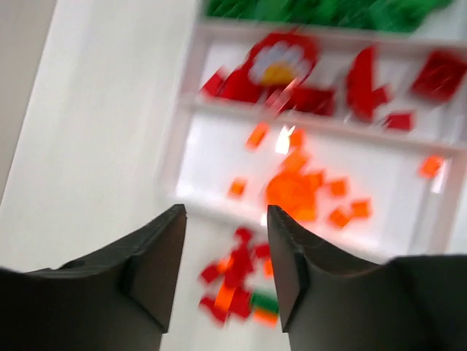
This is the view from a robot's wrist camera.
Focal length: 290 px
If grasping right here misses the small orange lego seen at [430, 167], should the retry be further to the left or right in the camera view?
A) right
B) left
A
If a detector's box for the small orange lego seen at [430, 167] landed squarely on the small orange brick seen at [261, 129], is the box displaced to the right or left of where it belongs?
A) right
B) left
B
